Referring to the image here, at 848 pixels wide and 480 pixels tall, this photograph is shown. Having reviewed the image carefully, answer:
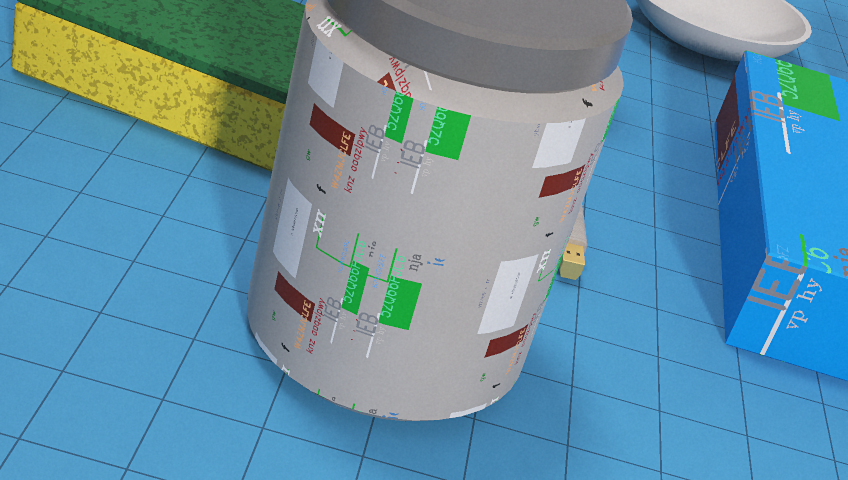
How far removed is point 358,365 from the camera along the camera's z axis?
1.115 feet

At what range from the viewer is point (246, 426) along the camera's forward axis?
0.341m

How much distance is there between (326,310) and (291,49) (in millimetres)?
156

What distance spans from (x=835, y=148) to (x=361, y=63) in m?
0.260

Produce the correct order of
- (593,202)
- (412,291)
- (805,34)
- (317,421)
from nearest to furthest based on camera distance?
1. (412,291)
2. (317,421)
3. (593,202)
4. (805,34)

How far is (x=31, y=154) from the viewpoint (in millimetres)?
426

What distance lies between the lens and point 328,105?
1.023ft

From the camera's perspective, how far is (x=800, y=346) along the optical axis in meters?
0.425

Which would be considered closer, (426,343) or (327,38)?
(327,38)

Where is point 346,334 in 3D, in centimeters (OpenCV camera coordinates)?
(-2.1, 2.5, 33.6)

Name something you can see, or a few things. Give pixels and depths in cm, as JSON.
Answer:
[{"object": "sponge", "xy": [171, 63], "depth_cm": 44.5}]

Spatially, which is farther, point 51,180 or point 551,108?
point 51,180

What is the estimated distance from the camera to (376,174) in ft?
1.017

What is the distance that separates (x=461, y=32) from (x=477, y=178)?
1.48 inches

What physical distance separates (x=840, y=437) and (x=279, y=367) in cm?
18.3

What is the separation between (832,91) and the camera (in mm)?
542

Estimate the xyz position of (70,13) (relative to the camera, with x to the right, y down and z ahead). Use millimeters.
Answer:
(-127, -81, 447)

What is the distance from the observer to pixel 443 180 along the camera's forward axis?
1.006 feet
